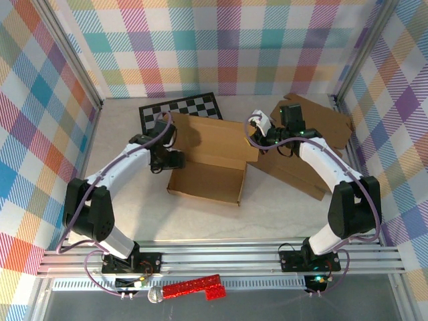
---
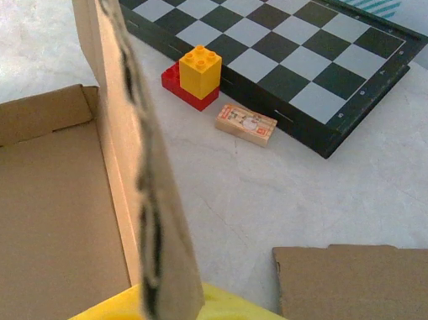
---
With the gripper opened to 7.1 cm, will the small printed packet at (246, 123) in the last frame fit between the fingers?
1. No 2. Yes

2.

